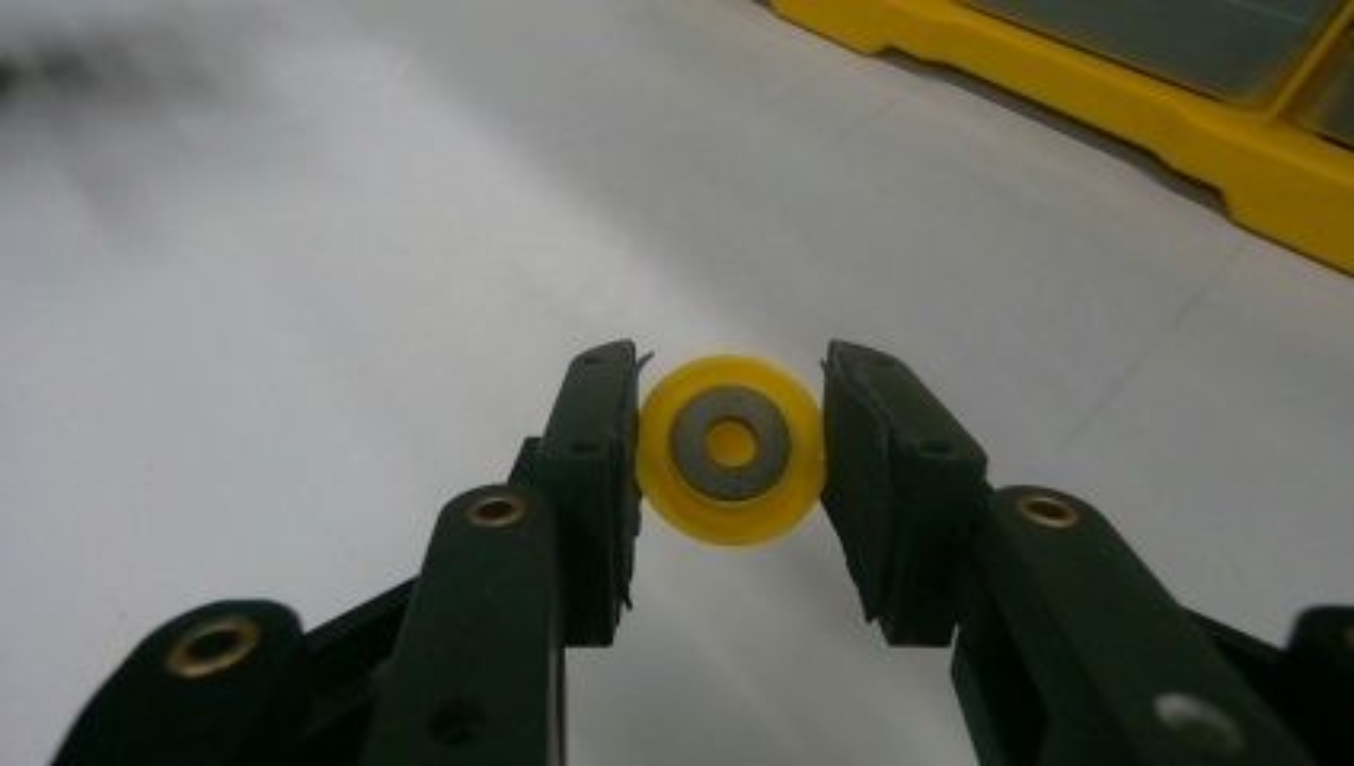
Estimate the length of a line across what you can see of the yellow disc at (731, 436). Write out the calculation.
True size ≈ 2.5 cm
Edge pixels: (731, 355), (731, 544)
Size in the image = 544 − 355 = 189 px
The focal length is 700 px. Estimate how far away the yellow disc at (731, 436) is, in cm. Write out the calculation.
Depth = focal length × true size / size in the image = 700 × 2.5 / 189 = 9.3 cm
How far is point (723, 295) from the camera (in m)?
0.200
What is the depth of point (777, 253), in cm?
21.0
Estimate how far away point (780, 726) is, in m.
0.132
